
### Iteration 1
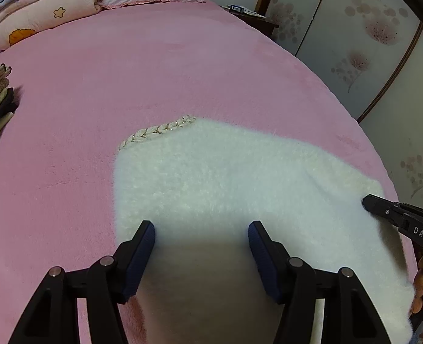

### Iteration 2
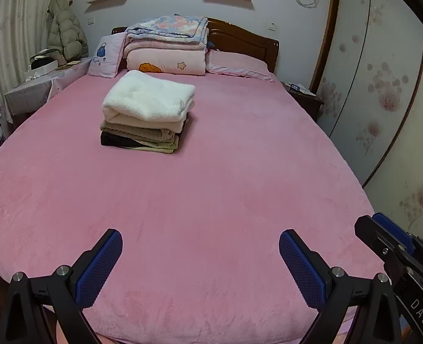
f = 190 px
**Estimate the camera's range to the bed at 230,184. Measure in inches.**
19.5

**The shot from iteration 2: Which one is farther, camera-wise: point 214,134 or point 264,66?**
point 264,66

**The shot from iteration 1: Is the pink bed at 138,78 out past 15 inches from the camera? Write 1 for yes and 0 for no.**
0

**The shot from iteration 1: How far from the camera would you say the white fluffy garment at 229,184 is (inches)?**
5.9

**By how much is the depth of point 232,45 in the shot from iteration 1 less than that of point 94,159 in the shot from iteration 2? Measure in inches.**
3.2

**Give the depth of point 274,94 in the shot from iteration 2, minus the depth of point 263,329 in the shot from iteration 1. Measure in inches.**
46.1

